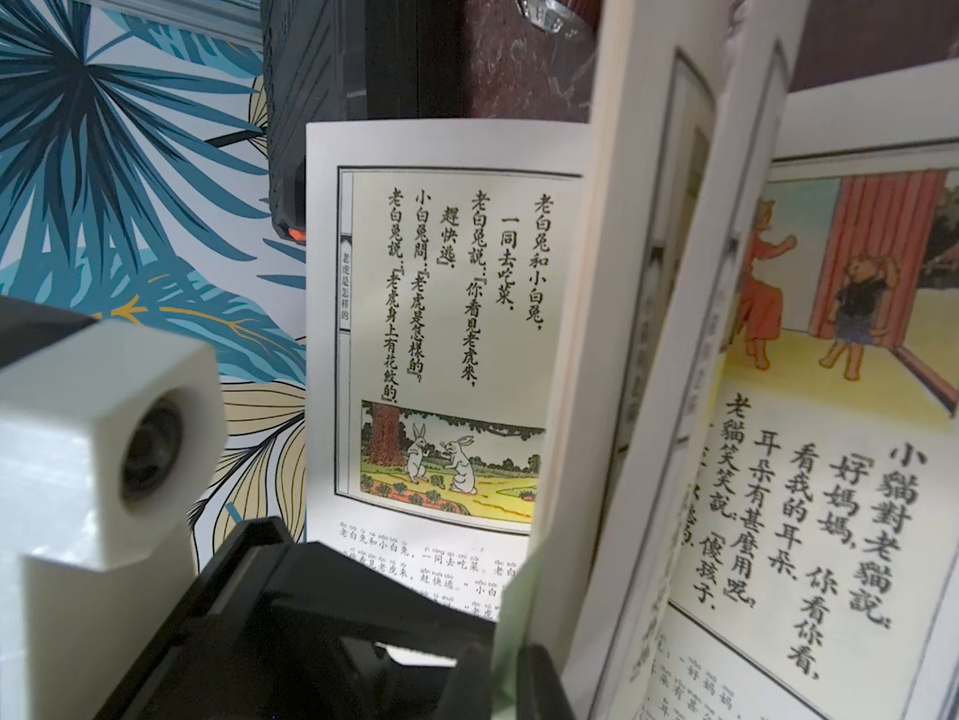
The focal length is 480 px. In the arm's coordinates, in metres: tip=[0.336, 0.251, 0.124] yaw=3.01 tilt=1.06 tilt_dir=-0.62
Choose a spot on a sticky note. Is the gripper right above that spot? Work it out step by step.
Sticky note: at (512, 605)
Where the gripper would land: (783, 561)
Error right in the picture ≈ 0.001 m
Error up in the picture ≈ 0.012 m, after correcting for the viewing angle (in raw pixels, the point is below the landing spot)
Picture right, in the arm's axes = (cos(yaw), sin(yaw)) = (cos(3.01), sin(3.01)) = (-0.991, 0.131)
Picture up, in the arm's axes = (-sin(yaw), cos(yaw)) = (-0.131, -0.991)
Move = error right × picture right + error up × picture up = 0.001 × (-0.991, 0.131) + 0.012 × (-0.131, -0.991) = (-0.003, -0.012) m
New position = tip + move = (0.336, 0.251) + (-0.003, -0.012) = (0.333, 0.239) m
Length of the move = √((-0.003)² + (-0.012)²) = 0.012 m
Lined up (within 0.02 m)? 0.012 < 0.02, so yes
